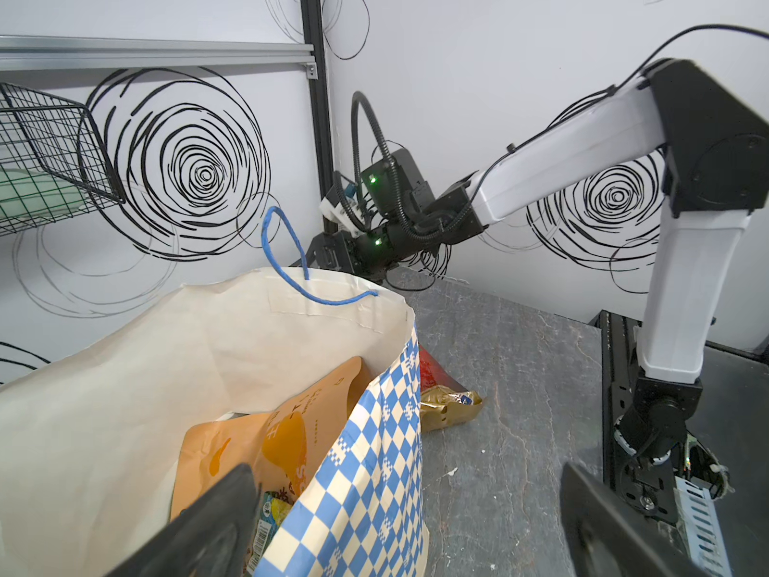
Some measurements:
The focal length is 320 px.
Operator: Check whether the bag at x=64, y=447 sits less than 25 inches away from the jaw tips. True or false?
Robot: true
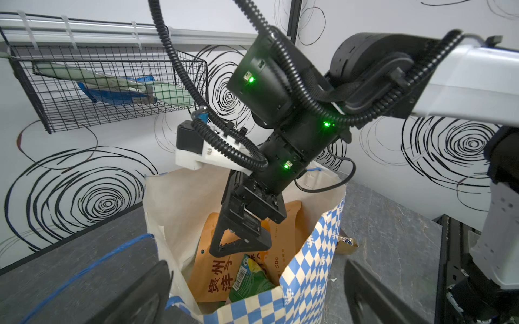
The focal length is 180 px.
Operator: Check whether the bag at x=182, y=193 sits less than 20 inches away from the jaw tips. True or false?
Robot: true
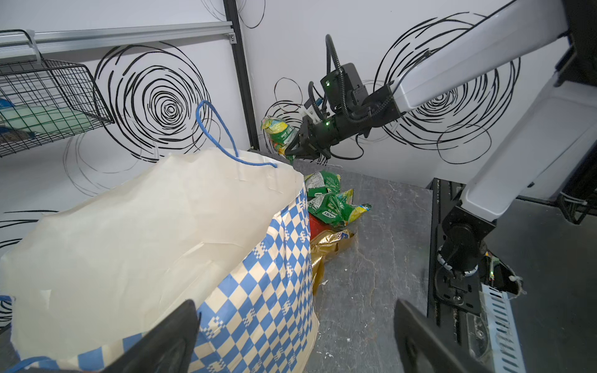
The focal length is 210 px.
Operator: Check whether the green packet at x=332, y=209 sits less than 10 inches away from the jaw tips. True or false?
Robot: false
